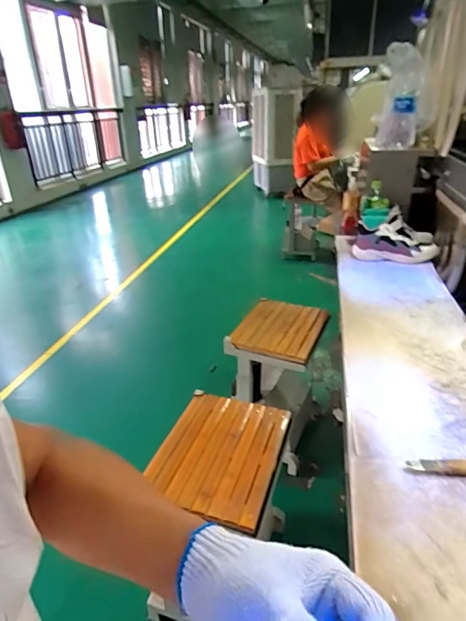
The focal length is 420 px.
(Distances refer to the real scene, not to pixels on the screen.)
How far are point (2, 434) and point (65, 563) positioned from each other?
3.322ft

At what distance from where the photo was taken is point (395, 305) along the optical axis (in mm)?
1128

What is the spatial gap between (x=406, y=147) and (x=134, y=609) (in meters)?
1.734

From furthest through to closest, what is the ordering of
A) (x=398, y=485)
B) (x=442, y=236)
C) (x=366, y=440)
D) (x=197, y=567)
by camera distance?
(x=442, y=236) → (x=366, y=440) → (x=398, y=485) → (x=197, y=567)

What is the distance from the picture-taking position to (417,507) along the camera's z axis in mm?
576

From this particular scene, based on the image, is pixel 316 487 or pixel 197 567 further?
pixel 316 487

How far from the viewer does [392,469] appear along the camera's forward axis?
0.633m

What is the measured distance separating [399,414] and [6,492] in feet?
2.063

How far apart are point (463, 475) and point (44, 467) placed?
56.9 cm

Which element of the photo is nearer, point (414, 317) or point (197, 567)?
point (197, 567)

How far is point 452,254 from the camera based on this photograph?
1.295m

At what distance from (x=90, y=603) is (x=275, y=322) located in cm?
101.3

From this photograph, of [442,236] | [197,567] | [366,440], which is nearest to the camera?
[197,567]

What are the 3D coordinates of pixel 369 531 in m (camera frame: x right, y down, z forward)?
(0.178, 0.288, 0.546)

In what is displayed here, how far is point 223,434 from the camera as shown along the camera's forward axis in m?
1.066

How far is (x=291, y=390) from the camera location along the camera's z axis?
1707 mm

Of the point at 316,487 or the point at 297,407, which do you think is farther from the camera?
the point at 297,407

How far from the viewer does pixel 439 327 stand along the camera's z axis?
1021 mm

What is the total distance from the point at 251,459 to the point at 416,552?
0.523 meters

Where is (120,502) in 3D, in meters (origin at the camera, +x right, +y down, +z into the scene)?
(-0.098, 0.168, 0.366)

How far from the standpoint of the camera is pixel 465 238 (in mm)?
1194

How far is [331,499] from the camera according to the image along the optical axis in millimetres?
1405

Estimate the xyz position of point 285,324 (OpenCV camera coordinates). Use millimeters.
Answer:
(191, 52, 1533)
